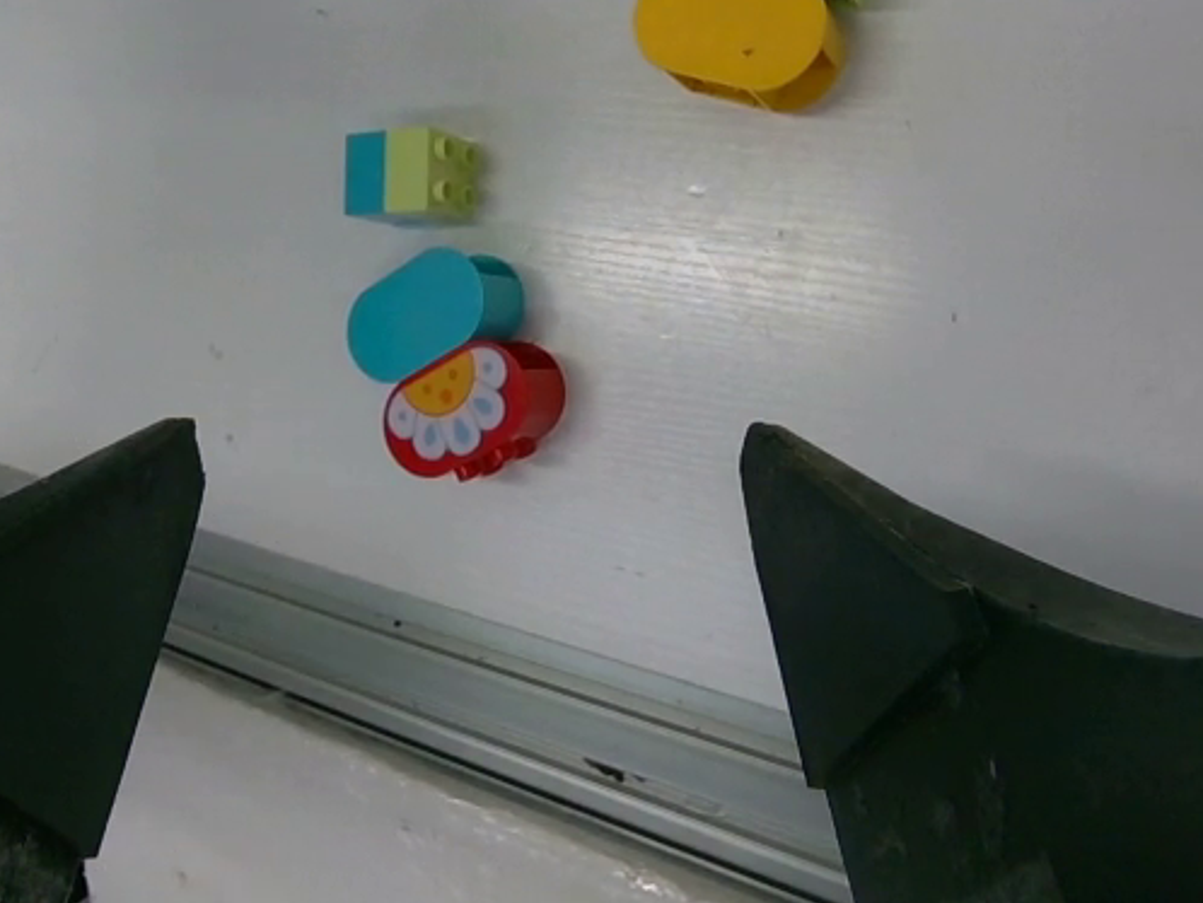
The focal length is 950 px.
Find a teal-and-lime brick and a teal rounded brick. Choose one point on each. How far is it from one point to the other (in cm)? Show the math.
Teal-and-lime brick: pixel (411, 172), depth ≈ 35.1 cm
Teal rounded brick: pixel (428, 312), depth ≈ 34.6 cm
Offset in the image plane ≈ 5.2 cm
Depth offset = 35.1 - 34.6 = 0.5 cm
Total distance = sqrt(offset in the image plane^2 + depth offset^2) = sqrt(5.2^2 + 0.5^2) = 5.2 cm
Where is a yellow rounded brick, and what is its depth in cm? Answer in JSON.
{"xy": [737, 30], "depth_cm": 29.4}
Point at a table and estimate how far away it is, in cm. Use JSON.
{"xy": [73, 187], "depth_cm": 49.1}
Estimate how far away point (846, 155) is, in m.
0.307
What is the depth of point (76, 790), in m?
0.109
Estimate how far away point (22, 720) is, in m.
0.097
